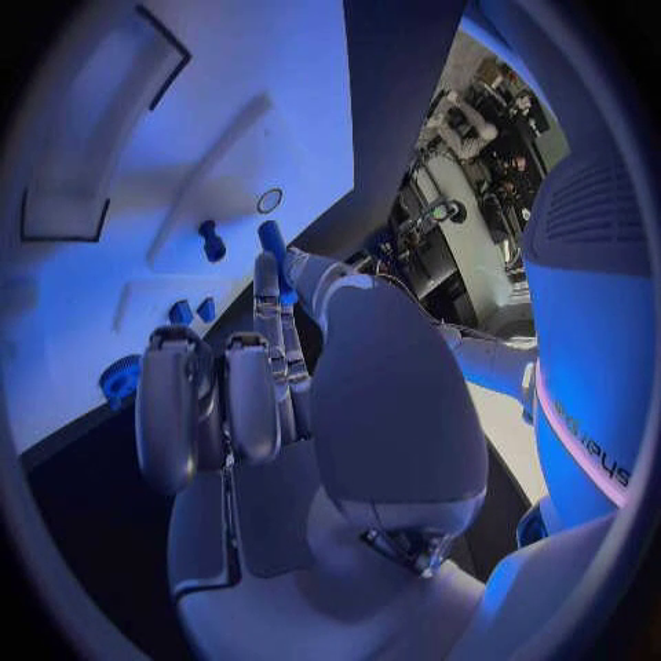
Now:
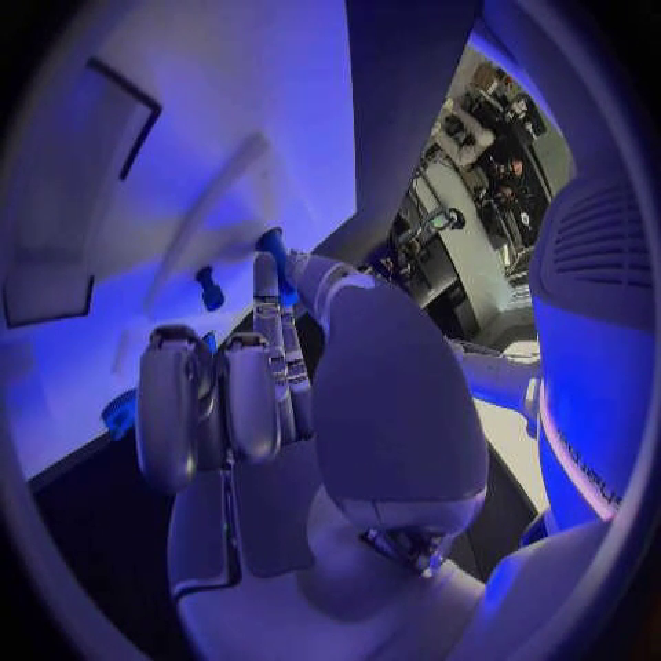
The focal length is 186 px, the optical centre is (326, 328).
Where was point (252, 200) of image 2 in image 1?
[256, 157]
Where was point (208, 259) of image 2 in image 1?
[212, 213]
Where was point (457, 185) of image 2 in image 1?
[459, 177]
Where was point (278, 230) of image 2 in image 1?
[279, 192]
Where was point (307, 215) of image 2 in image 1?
[307, 182]
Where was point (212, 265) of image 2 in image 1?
[215, 220]
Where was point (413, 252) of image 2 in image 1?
[413, 242]
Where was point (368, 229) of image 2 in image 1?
[367, 208]
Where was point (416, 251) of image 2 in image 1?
[416, 241]
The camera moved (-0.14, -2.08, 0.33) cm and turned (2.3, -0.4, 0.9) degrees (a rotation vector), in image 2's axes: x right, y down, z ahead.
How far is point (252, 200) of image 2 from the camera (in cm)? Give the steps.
Same point in image 1: (256, 157)
Lens distortion: too large to triangulate
Depth by eye ≈ 8.8 cm
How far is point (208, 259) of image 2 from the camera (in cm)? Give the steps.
Same point in image 1: (212, 213)
Lens distortion: too large to triangulate
Depth by eye ≈ 9.7 cm
